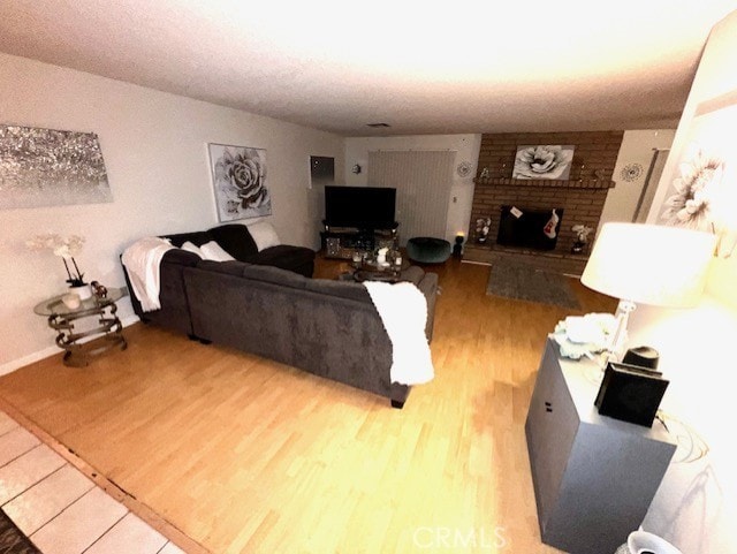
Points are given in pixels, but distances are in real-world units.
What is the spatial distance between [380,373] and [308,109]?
3.12 m

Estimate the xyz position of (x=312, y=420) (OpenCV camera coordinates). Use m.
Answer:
(-0.36, 0.93, 1.88)

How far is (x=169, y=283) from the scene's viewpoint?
2500 millimetres

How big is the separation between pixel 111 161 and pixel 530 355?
4.11 m

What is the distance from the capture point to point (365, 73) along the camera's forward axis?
2.09 m

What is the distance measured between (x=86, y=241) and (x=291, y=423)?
236cm

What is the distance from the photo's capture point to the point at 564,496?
117 centimetres

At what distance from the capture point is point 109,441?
5.49 feet

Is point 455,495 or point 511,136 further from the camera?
point 511,136

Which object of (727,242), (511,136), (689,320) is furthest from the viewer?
(511,136)

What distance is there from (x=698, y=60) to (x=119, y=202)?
4.39m

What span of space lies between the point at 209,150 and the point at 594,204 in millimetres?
5818

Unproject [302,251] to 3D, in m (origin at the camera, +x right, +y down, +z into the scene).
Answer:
(-0.90, -0.34, 3.93)

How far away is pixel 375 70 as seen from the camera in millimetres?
2037

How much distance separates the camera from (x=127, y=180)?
2.67 m

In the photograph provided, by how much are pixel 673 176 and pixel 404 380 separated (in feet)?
6.08

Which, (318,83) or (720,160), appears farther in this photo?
(318,83)

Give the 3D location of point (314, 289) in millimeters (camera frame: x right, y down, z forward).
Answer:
(-356, 84, 1926)

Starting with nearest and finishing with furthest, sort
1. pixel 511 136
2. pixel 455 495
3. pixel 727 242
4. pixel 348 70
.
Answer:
pixel 727 242 → pixel 455 495 → pixel 348 70 → pixel 511 136

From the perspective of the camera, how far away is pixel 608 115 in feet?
10.9

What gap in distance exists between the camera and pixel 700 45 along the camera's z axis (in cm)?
154

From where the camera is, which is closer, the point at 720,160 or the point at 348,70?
the point at 720,160

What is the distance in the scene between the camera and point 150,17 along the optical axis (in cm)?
137
